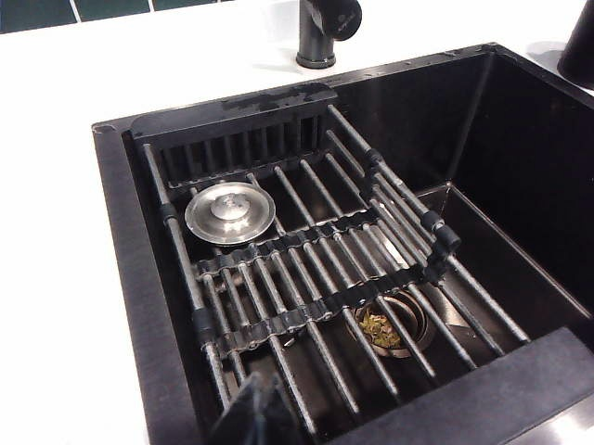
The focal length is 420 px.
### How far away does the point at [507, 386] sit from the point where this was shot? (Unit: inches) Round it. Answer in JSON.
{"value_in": 9}

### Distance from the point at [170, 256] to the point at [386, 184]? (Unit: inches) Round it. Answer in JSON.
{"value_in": 8}

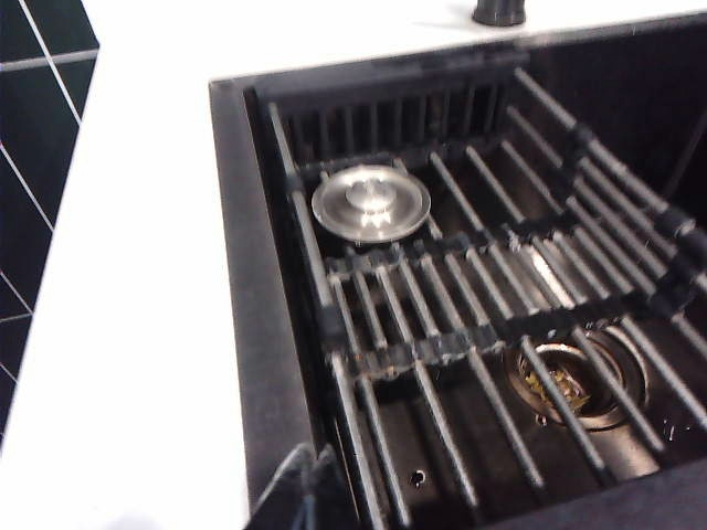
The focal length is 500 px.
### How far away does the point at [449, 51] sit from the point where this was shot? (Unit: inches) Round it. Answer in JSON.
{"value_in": 16}

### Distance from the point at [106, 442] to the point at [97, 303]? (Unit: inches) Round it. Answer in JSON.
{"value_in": 3}

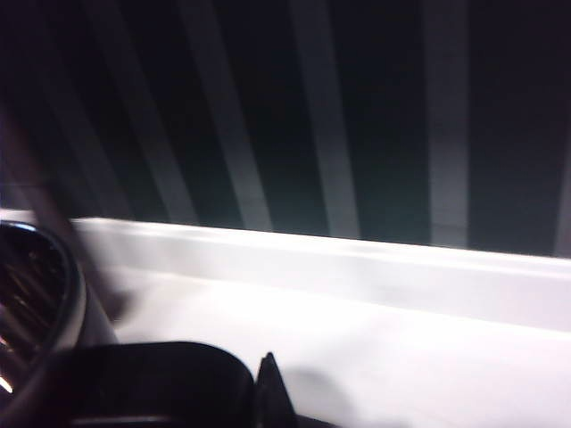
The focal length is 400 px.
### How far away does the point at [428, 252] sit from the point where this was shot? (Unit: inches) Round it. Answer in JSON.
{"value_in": 12}

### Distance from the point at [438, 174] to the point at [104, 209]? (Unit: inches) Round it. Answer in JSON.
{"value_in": 13}

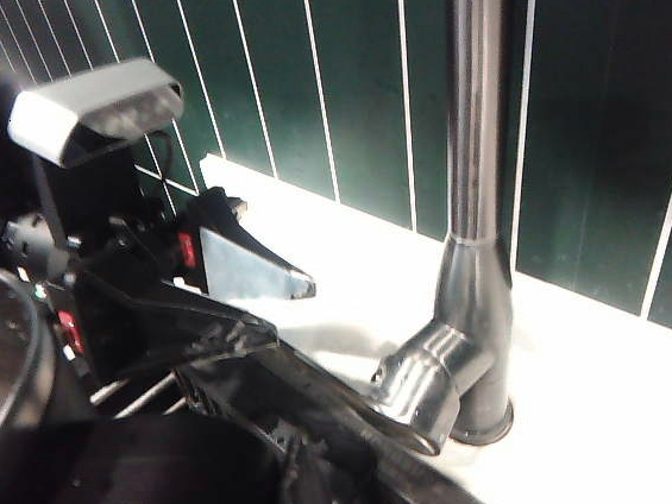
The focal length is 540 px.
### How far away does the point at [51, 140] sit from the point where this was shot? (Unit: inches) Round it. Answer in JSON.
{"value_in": 8}

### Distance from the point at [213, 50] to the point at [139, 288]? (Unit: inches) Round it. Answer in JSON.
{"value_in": 11}

